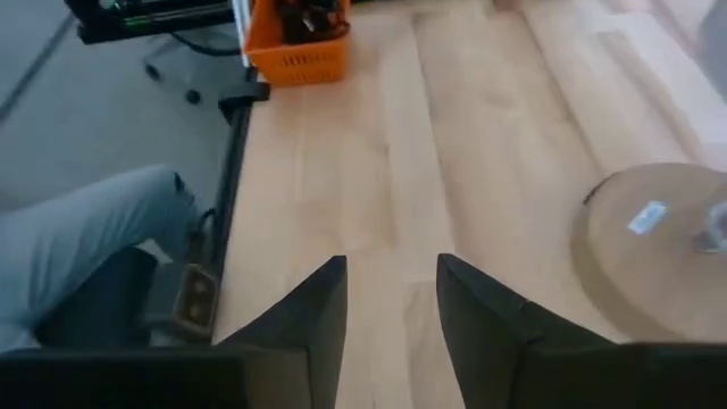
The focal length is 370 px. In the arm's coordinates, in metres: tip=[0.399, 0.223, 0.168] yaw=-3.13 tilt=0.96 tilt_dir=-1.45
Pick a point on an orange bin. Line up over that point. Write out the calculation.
Orange bin: at (298, 41)
Going straight down, the gripper lands at: (414, 374)
Error right in the picture ≈ -0.099 m
Error up in the picture ≈ 0.331 m
Picture right, in the arm's axes = (cos(yaw), sin(yaw)) = (cos(-3.13), sin(-3.13)) = (-1.000, -0.012)
Picture up, in the arm's axes = (-sin(yaw), cos(yaw)) = (0.012, -1.000)
Move = error right × picture right + error up × picture up = -0.099 × (-1.000, -0.012) + 0.331 × (0.012, -1.000) = (0.103, -0.330) m
New position = tip + move = (0.399, 0.223) + (0.103, -0.330) = (0.502, -0.107) m
Length of the move = √(0.103² + (-0.330)²) = 0.346 m
Lined up before moving (within 0.02 m)? 0.346 ≥ 0.02, so no
